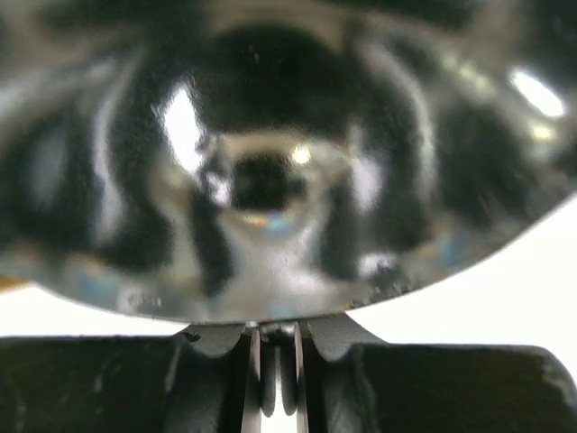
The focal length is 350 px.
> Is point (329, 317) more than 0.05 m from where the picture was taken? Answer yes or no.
Yes
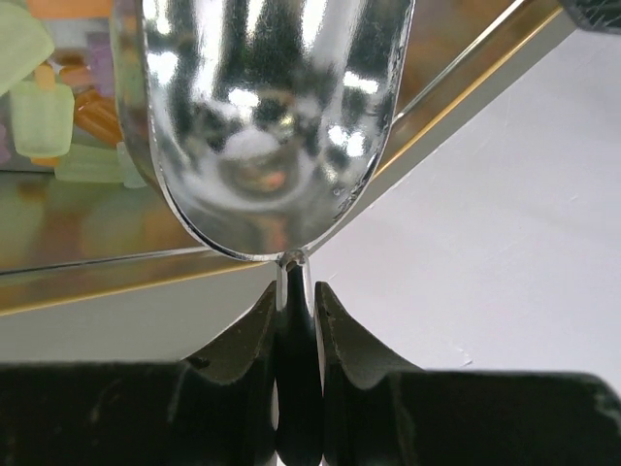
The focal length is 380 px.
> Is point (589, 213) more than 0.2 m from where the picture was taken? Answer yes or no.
Yes
